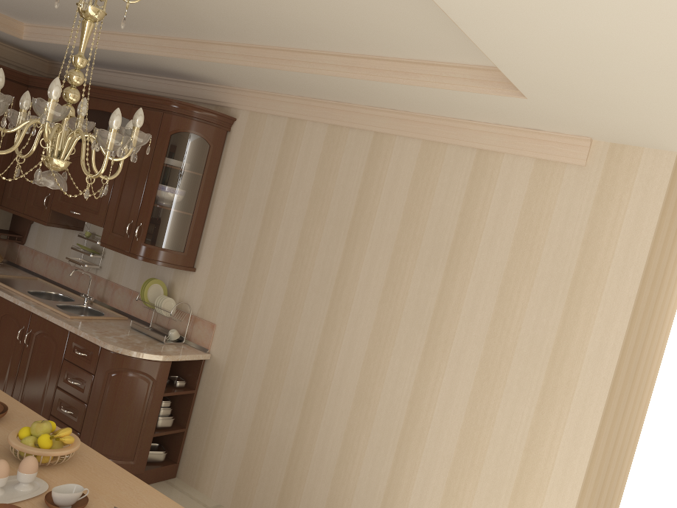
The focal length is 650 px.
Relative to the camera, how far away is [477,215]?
3.27 metres

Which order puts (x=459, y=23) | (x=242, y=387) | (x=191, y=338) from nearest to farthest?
1. (x=459, y=23)
2. (x=242, y=387)
3. (x=191, y=338)

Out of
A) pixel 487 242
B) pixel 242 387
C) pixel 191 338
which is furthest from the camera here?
pixel 191 338

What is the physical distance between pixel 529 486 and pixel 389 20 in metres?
2.14

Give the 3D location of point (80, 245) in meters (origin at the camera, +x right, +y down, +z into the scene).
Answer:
(-1.83, -0.06, 4.67)

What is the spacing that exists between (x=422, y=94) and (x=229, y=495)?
8.51 feet

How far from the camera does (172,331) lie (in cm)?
417

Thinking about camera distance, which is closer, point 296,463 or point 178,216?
point 296,463

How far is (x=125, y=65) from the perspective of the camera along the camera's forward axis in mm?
4486

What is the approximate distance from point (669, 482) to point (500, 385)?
272cm

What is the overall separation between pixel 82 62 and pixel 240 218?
2138 mm

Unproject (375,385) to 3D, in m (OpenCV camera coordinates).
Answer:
(0.20, 0.70, 3.48)

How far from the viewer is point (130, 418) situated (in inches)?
149

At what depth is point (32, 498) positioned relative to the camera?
6.62ft

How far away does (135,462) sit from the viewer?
3.83 metres

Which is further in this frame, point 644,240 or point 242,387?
point 242,387

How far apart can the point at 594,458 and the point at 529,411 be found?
0.35m

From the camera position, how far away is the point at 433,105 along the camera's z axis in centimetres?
317

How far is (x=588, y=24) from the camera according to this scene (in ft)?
5.61

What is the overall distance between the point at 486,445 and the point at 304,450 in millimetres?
1074

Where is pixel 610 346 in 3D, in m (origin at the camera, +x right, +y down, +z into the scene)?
(1.21, 0.41, 2.87)

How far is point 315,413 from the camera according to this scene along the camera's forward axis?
12.0 feet

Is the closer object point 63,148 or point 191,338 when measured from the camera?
point 63,148
